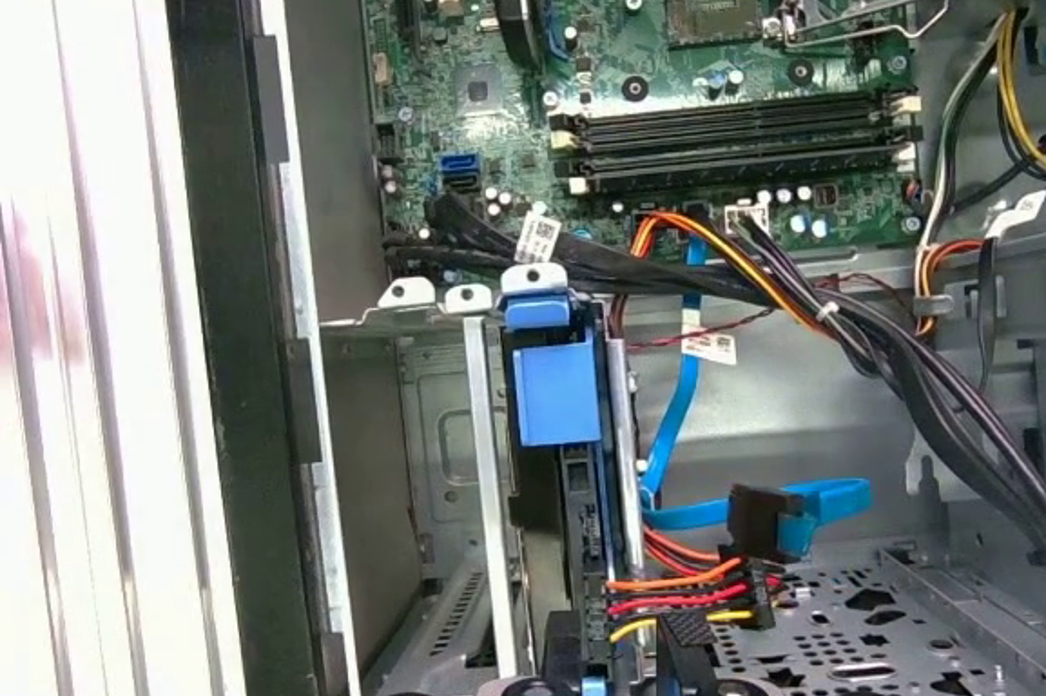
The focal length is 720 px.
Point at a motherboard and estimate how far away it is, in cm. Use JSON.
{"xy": [726, 35], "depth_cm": 32.3}
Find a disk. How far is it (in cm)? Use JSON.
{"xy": [577, 522], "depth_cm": 19.8}
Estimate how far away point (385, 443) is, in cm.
30.9
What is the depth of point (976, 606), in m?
0.284
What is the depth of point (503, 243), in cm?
26.7
